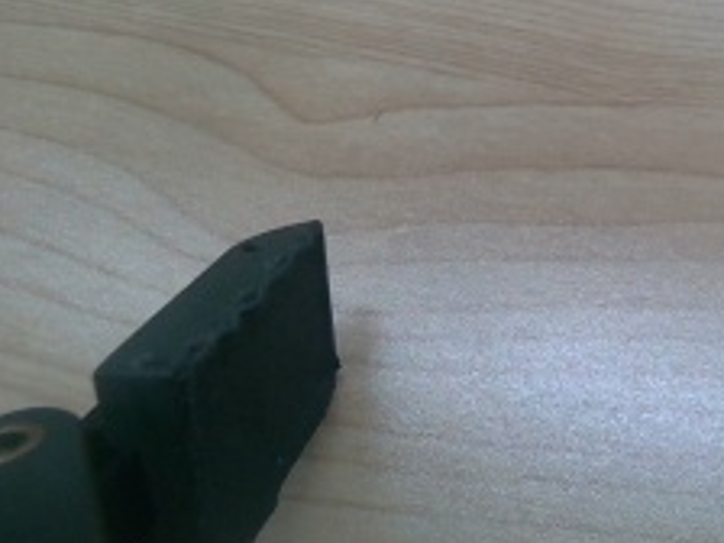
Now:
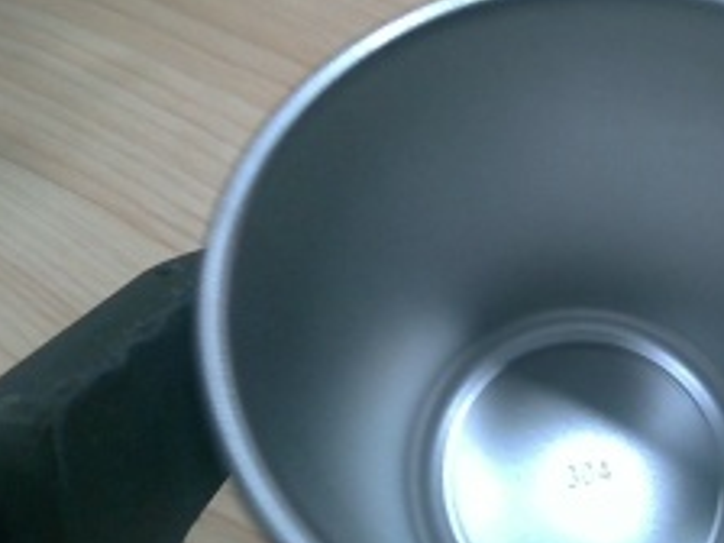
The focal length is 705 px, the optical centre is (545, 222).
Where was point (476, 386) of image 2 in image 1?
out of view
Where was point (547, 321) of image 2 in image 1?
out of view
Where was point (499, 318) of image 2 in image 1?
out of view
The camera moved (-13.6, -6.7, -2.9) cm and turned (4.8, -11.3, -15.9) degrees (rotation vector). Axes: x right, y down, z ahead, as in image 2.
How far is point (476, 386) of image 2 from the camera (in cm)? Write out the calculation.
In image 1: out of view, so can't triangulate
Estimated depth: about 12.4 cm
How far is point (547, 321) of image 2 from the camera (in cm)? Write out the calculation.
In image 1: out of view, so can't triangulate
Estimated depth: about 13.0 cm
